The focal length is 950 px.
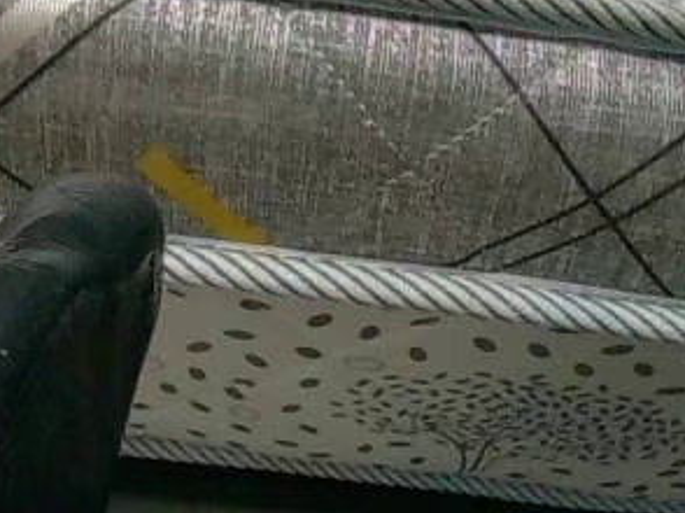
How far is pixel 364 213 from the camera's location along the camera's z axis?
0.709 ft

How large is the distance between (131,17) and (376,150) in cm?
5.9

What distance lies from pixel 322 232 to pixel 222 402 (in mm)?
91

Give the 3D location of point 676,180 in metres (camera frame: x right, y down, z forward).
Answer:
(0.074, -0.017, 0.204)

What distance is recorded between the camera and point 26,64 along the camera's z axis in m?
0.201

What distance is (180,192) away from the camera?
0.712ft

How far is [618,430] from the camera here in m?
0.284

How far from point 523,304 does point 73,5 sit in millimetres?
121

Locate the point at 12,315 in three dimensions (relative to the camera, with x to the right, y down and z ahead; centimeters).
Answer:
(-2.4, 0.4, 7.0)

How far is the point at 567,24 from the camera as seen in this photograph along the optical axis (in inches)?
7.82

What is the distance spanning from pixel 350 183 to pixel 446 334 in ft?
0.172

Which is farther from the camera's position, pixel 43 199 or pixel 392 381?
pixel 392 381

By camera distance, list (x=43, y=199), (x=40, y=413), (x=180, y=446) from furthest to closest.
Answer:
(x=180, y=446) → (x=43, y=199) → (x=40, y=413)

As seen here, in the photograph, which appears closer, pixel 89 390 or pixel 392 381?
pixel 89 390

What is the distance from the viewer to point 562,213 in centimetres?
21.1

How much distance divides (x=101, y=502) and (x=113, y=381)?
1.1cm

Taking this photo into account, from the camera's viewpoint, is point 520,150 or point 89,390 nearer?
point 89,390

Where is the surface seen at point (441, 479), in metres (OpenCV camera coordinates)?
(0.035, 0.077, 0.334)

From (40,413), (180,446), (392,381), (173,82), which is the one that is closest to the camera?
(40,413)

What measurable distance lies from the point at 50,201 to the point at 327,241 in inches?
5.29

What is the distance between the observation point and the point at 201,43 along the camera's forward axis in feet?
0.650

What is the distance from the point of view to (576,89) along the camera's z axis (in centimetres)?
19.8

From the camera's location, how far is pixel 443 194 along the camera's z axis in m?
0.212
